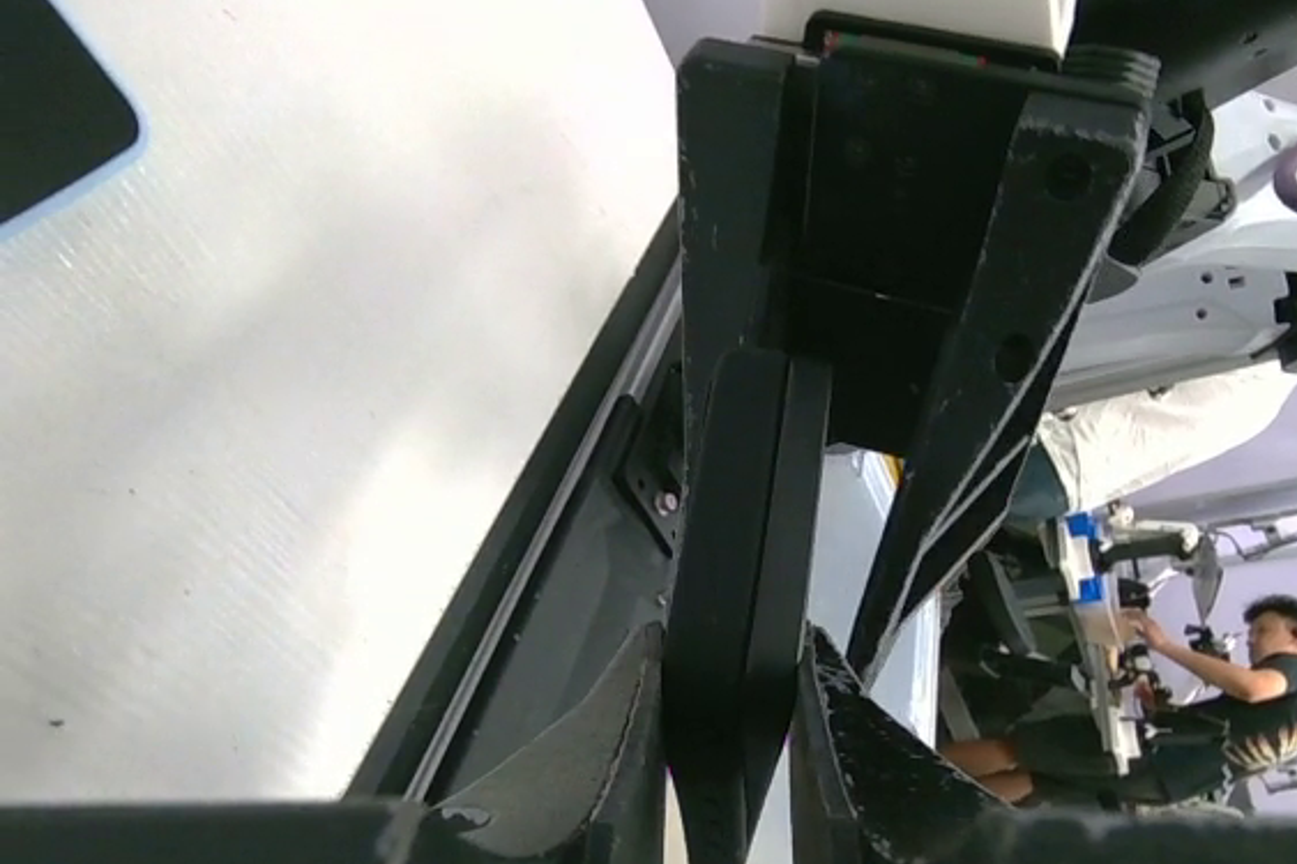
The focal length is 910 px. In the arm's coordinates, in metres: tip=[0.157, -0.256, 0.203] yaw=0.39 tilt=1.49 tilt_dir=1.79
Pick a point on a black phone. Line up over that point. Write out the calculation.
Black phone: pixel (70, 123)
Going straight down, the gripper lands at: (42, 764)
Gap right in the picture ~ -0.059 m (measured in the arm's xy plane; from this camera angle, the point appears right of the landing spot)
Gap up in the picture ~ 0.159 m
Picture right, in the arm's axes = (cos(yaw), sin(yaw)) = (cos(0.39), sin(0.39)) = (0.925, 0.380)
Picture up, in the arm's axes = (-sin(yaw), cos(yaw)) = (-0.380, 0.925)
Move = gap right * picture right + gap up * picture up = -0.059 * (0.925, 0.380) + 0.159 * (-0.380, 0.925) = (-0.115, 0.125) m
New position = tip + move = (0.157, -0.256) + (-0.115, 0.125) = (0.042, -0.131) m
Distance to move = sqrt((-0.115)**2 + 0.125**2) = 0.170 m
Lined up before the move (within 0.02 m)? 0.170 >= 0.02, so no
